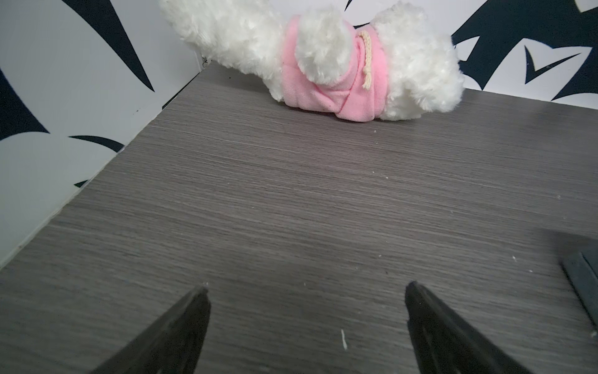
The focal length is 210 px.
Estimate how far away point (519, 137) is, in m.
0.29
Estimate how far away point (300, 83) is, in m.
0.24
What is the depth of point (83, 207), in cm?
17.9
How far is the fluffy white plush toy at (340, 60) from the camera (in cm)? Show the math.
Real span ≈ 27.3 cm
Opposite edges: (212, 59), (457, 62)
Apparent span = sqrt((457 - 212)^2 + (62 - 59)^2) = 245 px
Distance = focal length * real span / apparent span = 210 * 27.3 / 245 = 23.4 cm
